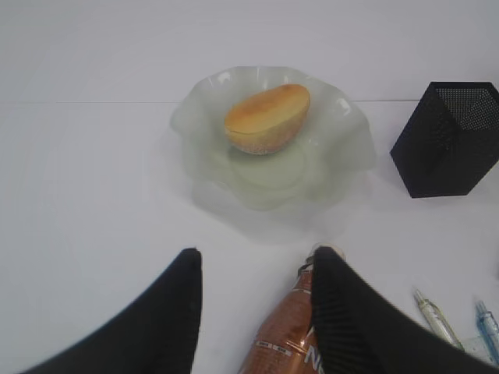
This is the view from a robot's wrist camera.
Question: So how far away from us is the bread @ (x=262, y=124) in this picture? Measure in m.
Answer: Estimated at 0.404 meters.

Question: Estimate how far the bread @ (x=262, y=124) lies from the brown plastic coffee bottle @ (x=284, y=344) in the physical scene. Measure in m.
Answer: Roughly 0.219 meters in a straight line.

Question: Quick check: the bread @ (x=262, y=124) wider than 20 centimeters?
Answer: Nope

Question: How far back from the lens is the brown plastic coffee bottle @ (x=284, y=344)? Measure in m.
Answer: It's about 0.267 meters away.

